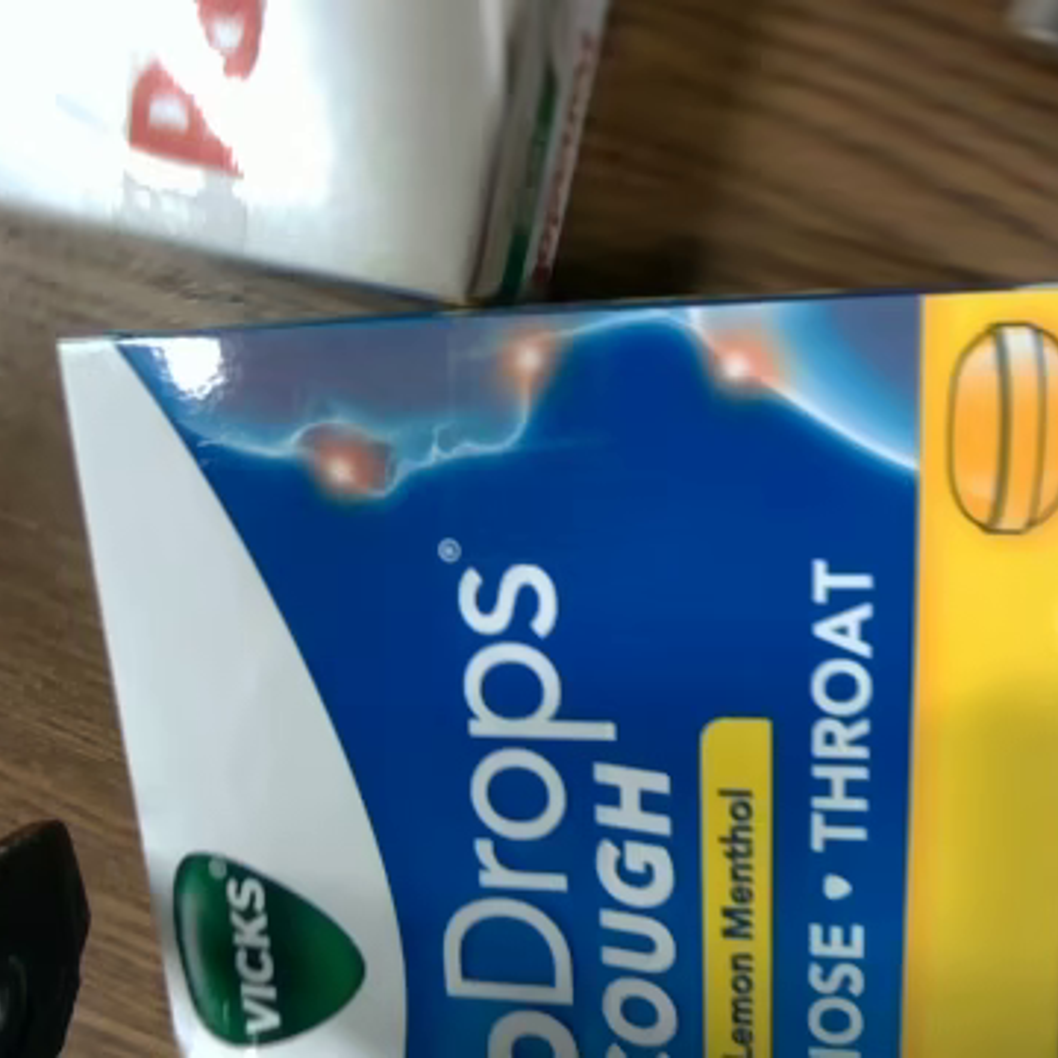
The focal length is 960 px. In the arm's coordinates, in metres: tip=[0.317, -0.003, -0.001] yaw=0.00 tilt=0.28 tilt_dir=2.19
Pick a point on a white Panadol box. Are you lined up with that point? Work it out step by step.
White Panadol box: at (333, 136)
Spot straight below the gripper: (562, 875)
Offset right in the image ≈ -0.016 m
Offset up in the image ≈ 0.068 m
Image right, in the arm's axes = (cos(yaw), sin(yaw)) = (cos(0.00), sin(0.00)) = (1.000, 0.000)
Image up, in the arm's axes = (-sin(yaw), cos(yaw)) = (0.000, 1.000)
Move = offset right × image right + offset up × image up = -0.016 × (1.000, 0.000) + 0.068 × (0.000, 1.000) = (-0.016, 0.068) m
New position = tip + move = (0.317, -0.003) + (-0.016, 0.068) = (0.301, 0.065) m
Length of the move = √((-0.016)² + 0.068²) = 0.070 m
Lined up (within 0.02 m)? 0.070 ≥ 0.02, so no
